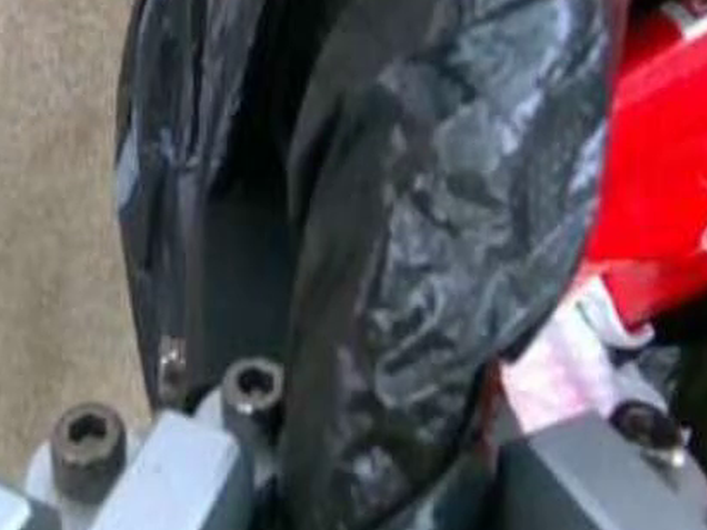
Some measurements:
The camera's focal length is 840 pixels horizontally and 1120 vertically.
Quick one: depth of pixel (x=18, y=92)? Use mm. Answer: 412
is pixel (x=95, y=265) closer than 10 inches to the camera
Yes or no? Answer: no
